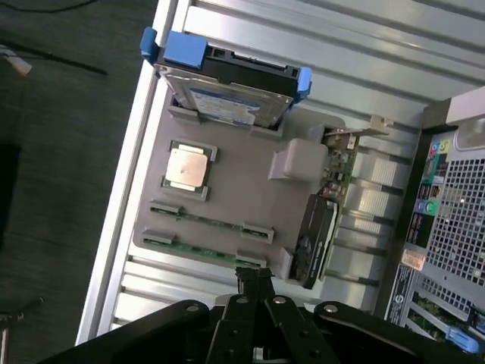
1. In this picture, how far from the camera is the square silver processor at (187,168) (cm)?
Somewhere near 34.1 centimeters.
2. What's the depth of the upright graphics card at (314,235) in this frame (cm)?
29.5 centimeters, roughly.
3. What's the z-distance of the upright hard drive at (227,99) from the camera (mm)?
Estimated at 245 millimeters.
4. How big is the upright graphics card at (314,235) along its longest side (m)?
close to 0.089 meters
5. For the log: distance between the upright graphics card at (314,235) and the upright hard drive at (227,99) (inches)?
About 6.1 inches, straight-line.
